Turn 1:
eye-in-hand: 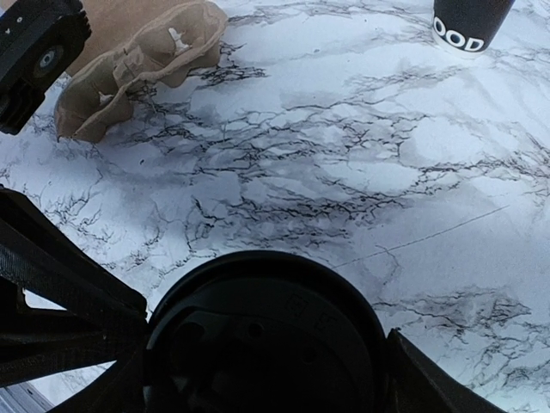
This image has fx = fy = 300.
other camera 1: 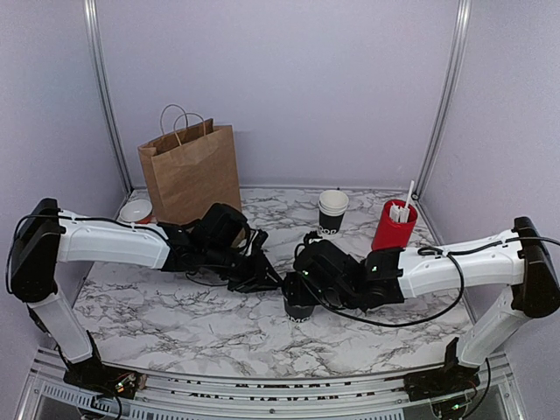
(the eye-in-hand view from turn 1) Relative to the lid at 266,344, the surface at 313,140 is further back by 154 millimeters.
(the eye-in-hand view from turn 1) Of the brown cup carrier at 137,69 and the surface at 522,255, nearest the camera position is the surface at 522,255.
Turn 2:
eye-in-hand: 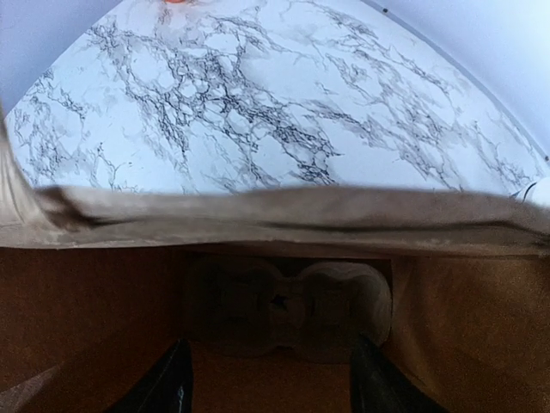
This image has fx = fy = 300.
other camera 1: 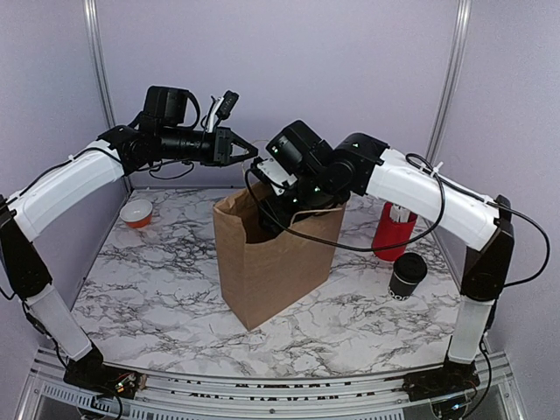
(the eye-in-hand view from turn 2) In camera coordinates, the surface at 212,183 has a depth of 357 millimeters.
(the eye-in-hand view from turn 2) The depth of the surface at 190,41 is 407 millimeters.
